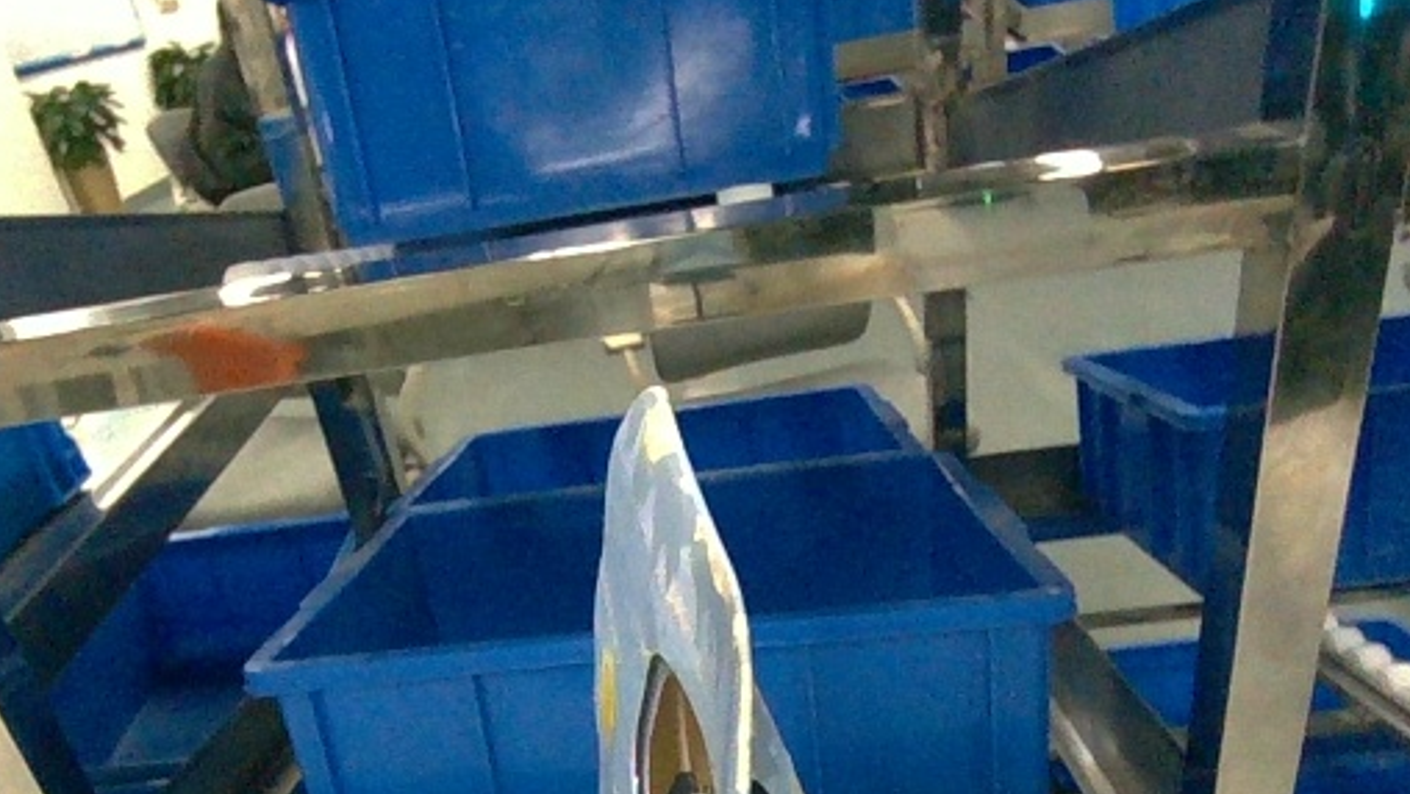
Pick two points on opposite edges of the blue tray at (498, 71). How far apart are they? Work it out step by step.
Real size ≈ 31.9 cm
Endpoints: (312, 102), (824, 17)
Size in the image = √((824 − 312)² + (102 − 17)²) = 519 px
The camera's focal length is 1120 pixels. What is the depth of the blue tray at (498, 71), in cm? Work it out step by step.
Distance from the camera = focal length × real size ÷ size in the image = 1120 × 31.9 ÷ 519 = 68.8 cm
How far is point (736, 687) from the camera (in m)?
0.089
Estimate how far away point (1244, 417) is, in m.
0.464
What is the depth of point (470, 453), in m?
1.216
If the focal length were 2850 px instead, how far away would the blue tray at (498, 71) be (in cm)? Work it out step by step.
Distance from the camera = focal length × real size ÷ size in the image = 2850 × 31.9 ÷ 519 = 175.2 cm
